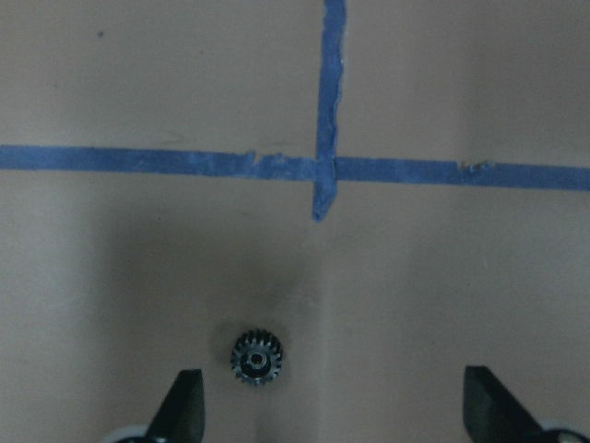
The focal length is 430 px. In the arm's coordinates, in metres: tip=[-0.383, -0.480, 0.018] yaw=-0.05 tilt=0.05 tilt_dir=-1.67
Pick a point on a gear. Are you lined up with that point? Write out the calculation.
Gear: at (256, 354)
Going straight down, the gripper lands at: (325, 344)
Gap right in the image ~ -0.030 m
Gap up in the image ~ -0.001 m
Image right, in the arm's axes = (cos(yaw), sin(yaw)) = (cos(-0.05), sin(-0.05)) = (0.999, -0.050)
Image up, in the arm's axes = (-sin(yaw), cos(yaw)) = (0.050, 0.999)
Move = gap right * image right + gap up * image up = -0.030 * (0.999, -0.050) + (-0.001) * (0.050, 0.999) = (-0.030, 0.001) m
Target = tip + move = (-0.383, -0.480) + (-0.030, 0.001) = (-0.413, -0.479) m
Length of the move = sqrt((-0.030)**2 + 0.001**2) = 0.030 m
Lined up (within 0.02 m)? 0.030 >= 0.02, so no
